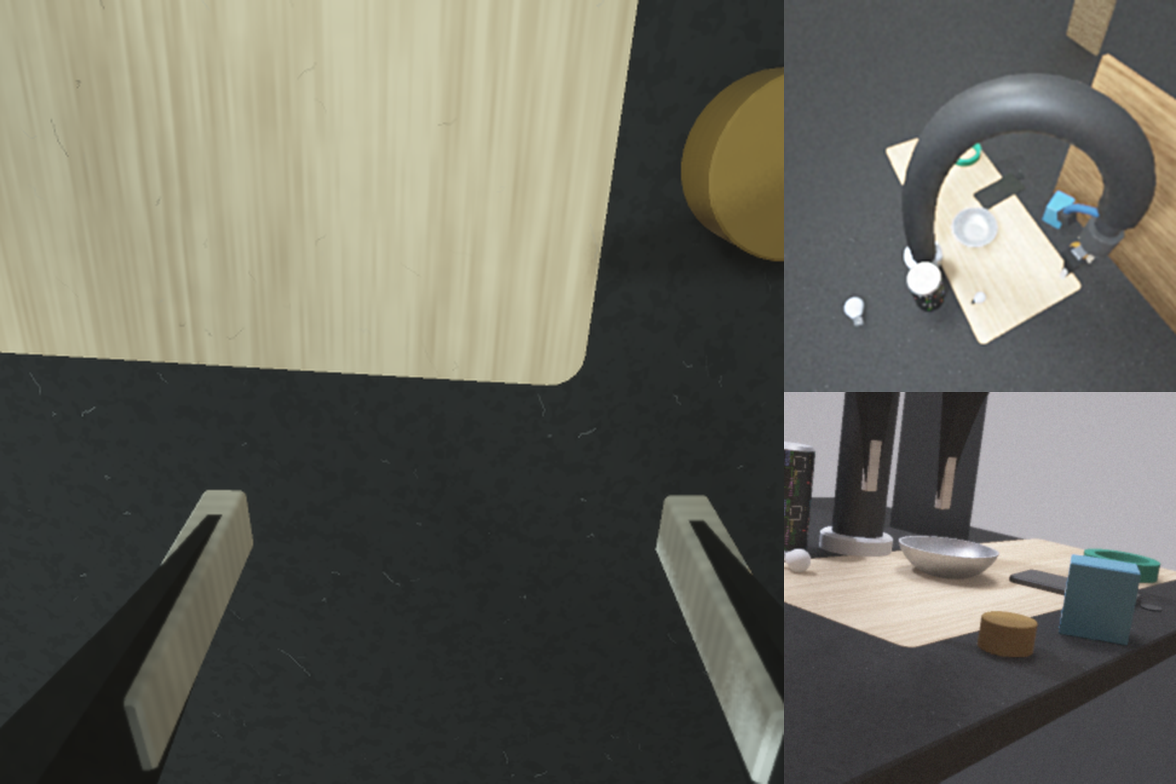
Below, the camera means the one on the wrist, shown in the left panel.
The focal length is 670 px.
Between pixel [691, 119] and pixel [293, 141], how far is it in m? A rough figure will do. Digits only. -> 0.11
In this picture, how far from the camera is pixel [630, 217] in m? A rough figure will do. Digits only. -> 0.19
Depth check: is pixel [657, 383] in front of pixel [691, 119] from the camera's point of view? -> No.
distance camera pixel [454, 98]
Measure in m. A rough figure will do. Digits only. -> 0.18
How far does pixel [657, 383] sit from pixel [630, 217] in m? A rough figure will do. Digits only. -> 0.05
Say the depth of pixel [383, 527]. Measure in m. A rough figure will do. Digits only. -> 0.24
